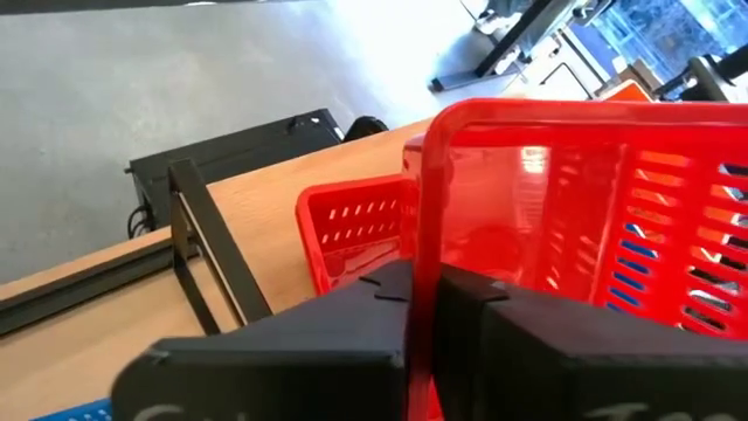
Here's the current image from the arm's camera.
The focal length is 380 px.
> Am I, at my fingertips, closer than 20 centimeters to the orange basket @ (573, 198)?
yes
